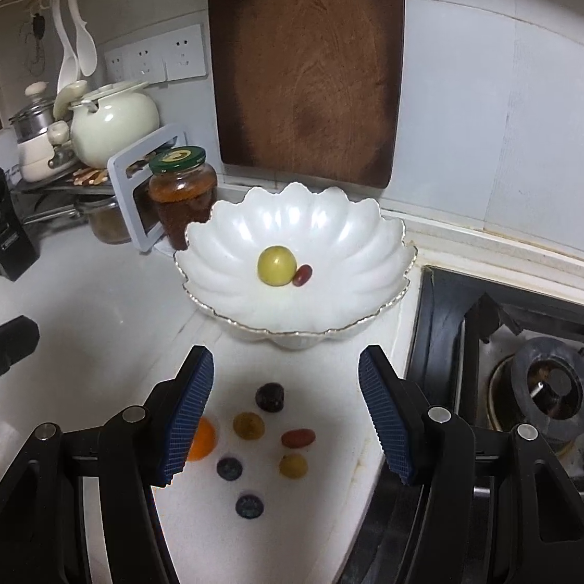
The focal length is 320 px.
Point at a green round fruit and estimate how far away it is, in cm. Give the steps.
Location: (276, 262)
Endpoints: (277, 245), (277, 286)
Size in the image = 286 - 245 = 41 px
Real size: about 4.9 cm
Depth = focal length * real size / size in the image = 320 * 4.9 / 41 = 38.2 cm
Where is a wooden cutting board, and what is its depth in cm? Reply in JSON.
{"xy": [306, 9], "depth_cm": 30.3}
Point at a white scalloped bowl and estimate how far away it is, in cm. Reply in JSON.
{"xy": [360, 258], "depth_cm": 43.2}
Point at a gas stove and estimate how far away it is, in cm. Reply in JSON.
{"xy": [468, 326], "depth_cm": 30.2}
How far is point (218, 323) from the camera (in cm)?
37.3
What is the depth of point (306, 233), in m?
0.48
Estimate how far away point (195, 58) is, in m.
0.42
